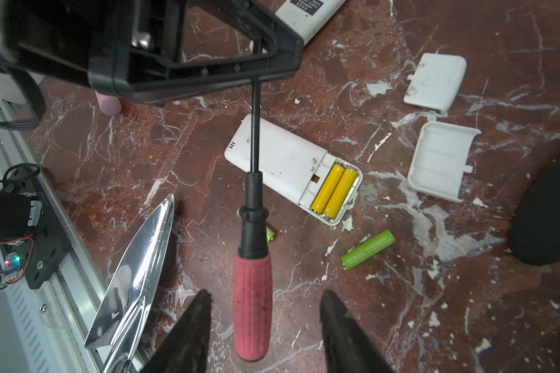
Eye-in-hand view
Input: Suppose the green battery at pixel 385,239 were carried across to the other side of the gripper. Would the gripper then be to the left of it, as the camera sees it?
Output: no
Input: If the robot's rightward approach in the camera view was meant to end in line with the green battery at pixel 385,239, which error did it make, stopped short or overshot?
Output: stopped short
